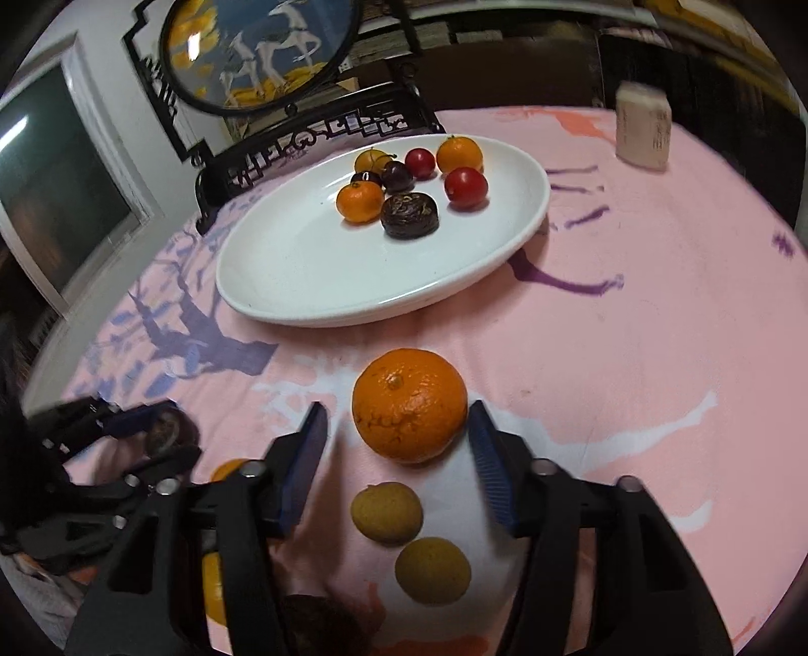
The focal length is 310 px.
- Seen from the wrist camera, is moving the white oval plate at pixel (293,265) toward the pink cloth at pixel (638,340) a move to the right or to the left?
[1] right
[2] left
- 1
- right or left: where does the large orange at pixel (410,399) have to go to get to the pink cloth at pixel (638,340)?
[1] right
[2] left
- 1
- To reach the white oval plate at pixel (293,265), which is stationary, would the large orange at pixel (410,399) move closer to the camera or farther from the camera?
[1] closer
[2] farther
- 2
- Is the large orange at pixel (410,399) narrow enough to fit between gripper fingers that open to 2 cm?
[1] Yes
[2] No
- 2
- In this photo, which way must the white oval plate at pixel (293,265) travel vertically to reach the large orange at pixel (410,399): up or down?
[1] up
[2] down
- 2
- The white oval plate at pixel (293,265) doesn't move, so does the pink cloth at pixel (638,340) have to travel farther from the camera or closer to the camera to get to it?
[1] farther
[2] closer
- 1
